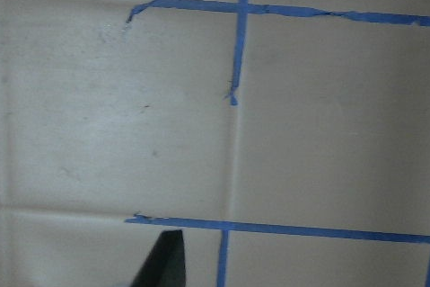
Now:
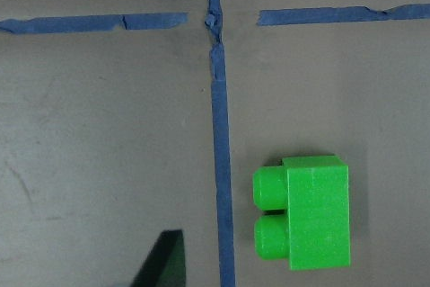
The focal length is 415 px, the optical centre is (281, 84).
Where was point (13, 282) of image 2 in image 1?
[247, 176]
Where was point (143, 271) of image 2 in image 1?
on the gripper
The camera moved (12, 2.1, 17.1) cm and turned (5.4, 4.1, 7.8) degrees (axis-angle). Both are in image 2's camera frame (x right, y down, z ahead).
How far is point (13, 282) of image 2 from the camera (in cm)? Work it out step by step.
Match in image 1: (247, 176)
Lens distortion: small
With the camera's turn undone = (247, 176) rotated by (-5.4, -4.1, -7.8) degrees = (232, 225)
Shift in x = 232 − 13 = 219 px
Pixels from centre = 232 − 281 = -49 px
Depth = (focal length × move right − pixels from centre × move ahead) ÷ shift = (415 × 12 − (-49) × 17.1) ÷ 219 = (4980 − (-837.9)) ÷ 219 = 5817.9 ÷ 219 = 26.6 cm
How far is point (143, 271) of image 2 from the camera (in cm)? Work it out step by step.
Match in image 1: it moves with the camera, so can't triangulate
Depth ≈ 11.7 cm
